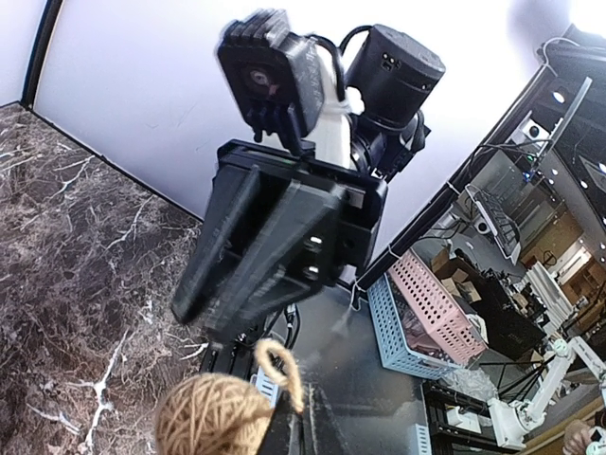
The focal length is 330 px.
which one is more distant pixel 563,160 or pixel 104,300
A: pixel 563,160 B: pixel 104,300
Answer: A: pixel 563,160
If I'm looking through this camera, how far away is pixel 517,245?
A: 0.4 m B: 0.7 m
Answer: B: 0.7 m
the depth at pixel 472,299?
A: 5.5 m B: 3.0 m
Answer: B: 3.0 m
Distance from camera to pixel 559,261 minus distance to pixel 544,57: what is it?
A: 7.1 m B: 3.9 m
Answer: B: 3.9 m
Can you tell how far pixel 557,186 is from the camera?
A: 2.6 m B: 1.1 m C: 4.1 m D: 1.7 m
Answer: C: 4.1 m
Could you tell me how far apart pixel 472,299 and pixel 544,57 really are?
A: 2.2 m B: 1.5 m C: 1.0 m D: 3.1 m
Answer: D: 3.1 m
